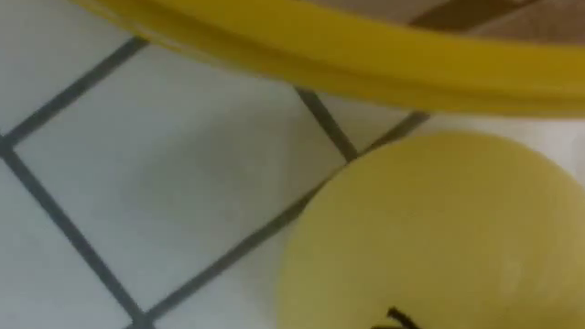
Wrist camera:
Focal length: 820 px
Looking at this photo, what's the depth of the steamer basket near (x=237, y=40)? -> It's about 3.2 inches away.
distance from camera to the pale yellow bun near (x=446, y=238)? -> 4.6 inches or so.
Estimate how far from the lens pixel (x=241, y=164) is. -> Around 5.7 inches.
